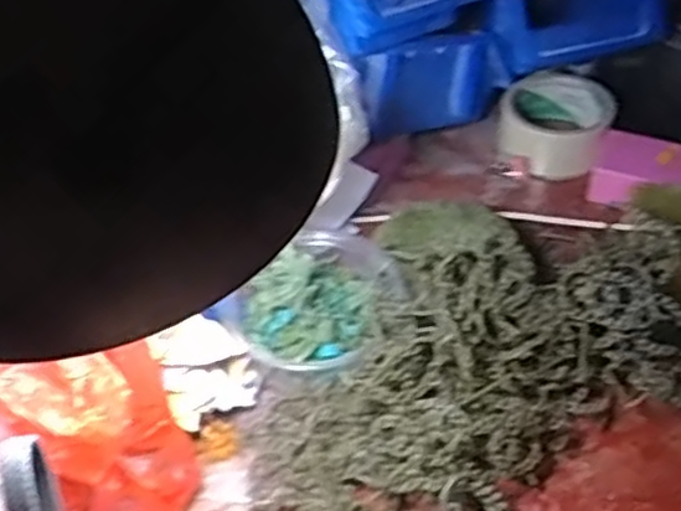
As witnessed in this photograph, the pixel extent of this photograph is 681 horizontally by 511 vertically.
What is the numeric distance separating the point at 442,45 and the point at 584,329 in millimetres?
283

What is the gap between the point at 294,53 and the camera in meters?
0.248

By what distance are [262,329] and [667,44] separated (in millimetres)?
469

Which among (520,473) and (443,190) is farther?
(443,190)

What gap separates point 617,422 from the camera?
54.6 centimetres

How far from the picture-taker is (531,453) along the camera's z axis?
0.503 meters

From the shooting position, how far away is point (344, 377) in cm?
49.2

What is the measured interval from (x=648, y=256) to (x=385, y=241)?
17.9 centimetres

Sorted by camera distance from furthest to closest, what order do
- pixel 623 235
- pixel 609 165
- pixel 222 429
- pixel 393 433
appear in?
pixel 609 165 → pixel 623 235 → pixel 222 429 → pixel 393 433

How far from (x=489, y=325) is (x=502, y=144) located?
0.274m

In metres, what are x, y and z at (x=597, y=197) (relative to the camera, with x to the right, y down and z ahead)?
(0.211, -0.047, 0.701)

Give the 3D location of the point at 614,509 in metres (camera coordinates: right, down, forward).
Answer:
(0.160, 0.148, 0.500)

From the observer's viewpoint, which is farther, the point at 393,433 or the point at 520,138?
the point at 520,138

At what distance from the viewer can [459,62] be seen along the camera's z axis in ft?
2.359

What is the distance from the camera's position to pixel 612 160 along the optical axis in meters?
0.723

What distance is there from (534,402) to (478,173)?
0.904 ft

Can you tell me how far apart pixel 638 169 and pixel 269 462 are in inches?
16.33

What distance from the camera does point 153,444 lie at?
47.7cm

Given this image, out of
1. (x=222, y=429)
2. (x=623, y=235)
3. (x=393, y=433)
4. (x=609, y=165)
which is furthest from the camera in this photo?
(x=609, y=165)

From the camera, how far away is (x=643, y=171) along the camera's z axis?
2.367 feet

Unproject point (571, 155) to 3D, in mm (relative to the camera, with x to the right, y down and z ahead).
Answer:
(197, -85, 728)

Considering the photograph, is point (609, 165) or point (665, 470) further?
point (609, 165)

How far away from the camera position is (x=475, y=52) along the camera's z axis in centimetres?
73.3
